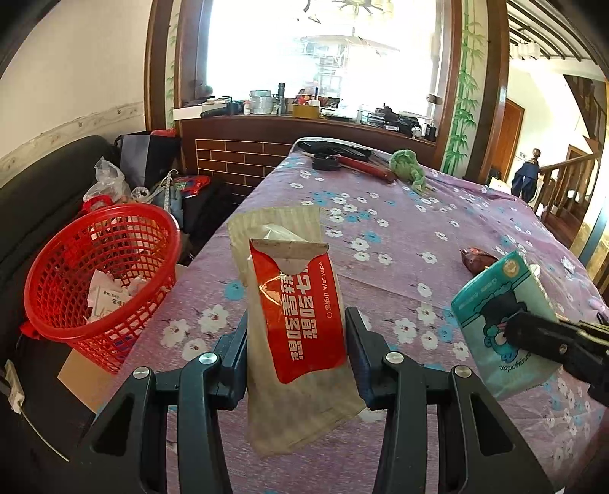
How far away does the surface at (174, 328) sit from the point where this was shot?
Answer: Approximately 15.8 centimeters
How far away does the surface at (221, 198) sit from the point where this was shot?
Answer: Approximately 97.2 centimeters
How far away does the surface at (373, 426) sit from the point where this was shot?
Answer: Approximately 11.7 centimeters
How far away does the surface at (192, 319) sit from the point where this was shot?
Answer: Approximately 16.8 centimeters
